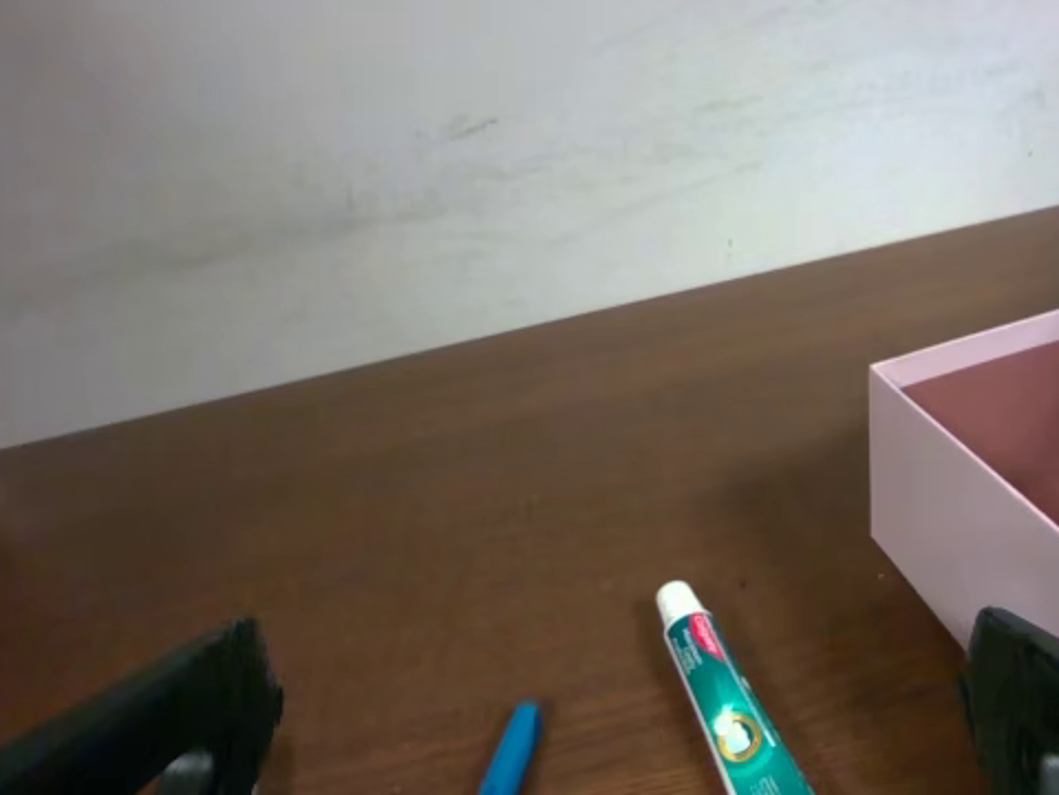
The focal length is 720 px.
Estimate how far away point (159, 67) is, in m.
0.482
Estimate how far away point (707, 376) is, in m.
0.490
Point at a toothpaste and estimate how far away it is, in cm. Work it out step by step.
Location: (751, 758)
Edges: (697, 713), (747, 684)
Span in pixels = √((747 − 697)² + (713 − 684)²) = 58 px
True span ≈ 2.0 cm
Distance from the camera = focal length × true span ÷ span in pixels = 720 × 2.0 ÷ 58 = 24.8 cm
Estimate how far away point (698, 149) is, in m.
0.558
